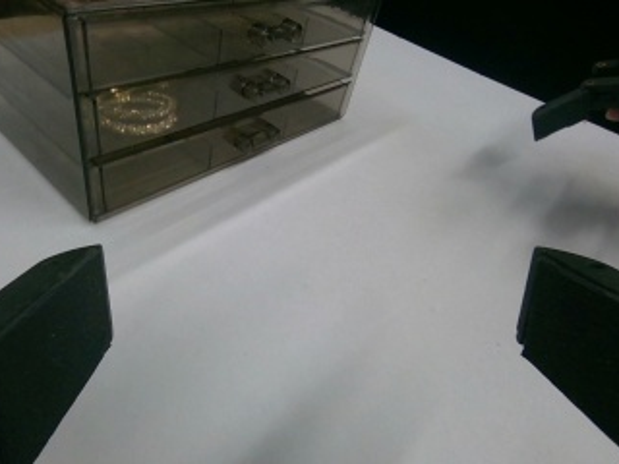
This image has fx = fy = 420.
Is the spot at pixel [529, 167] at less than 80 centimeters from the camera?
Answer: Yes
So how far away from us is the spot at pixel [542, 395] in this picture, in centimetres? Roughly is fine.
Answer: 21
Compute the depth of the spot at pixel [496, 321] in camera coordinates. Measure in centimetres. Roughly is fine.
Answer: 24
Could you tell me how far apart the spot at pixel [542, 395] and the spot at pixel [68, 364] really are, in centimetres? Roughly is fine.
Answer: 22
Need depth of the spot at pixel [43, 18] from the camera. Measure in centimetres. Roughly is fine.
Answer: 15
How far does the spot at pixel [68, 364] lie from the point of view of this shot, in centimetres? Roughly is fine.
Answer: 7
How far off is the spot at pixel [412, 302] from the spot at pixel [438, 360], in centimetres? Roughly is fine.
Answer: 3
does the spot at pixel [412, 302] sit further than 10 centimeters away from the lens
Answer: Yes
